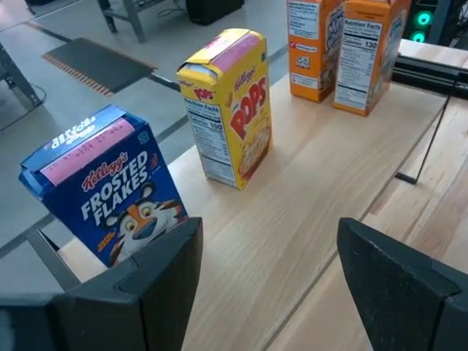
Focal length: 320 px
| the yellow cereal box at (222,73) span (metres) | 0.13 |
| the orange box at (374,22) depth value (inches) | 11 |
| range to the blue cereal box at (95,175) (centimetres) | 18 |
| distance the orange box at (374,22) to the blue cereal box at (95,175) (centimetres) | 27 |
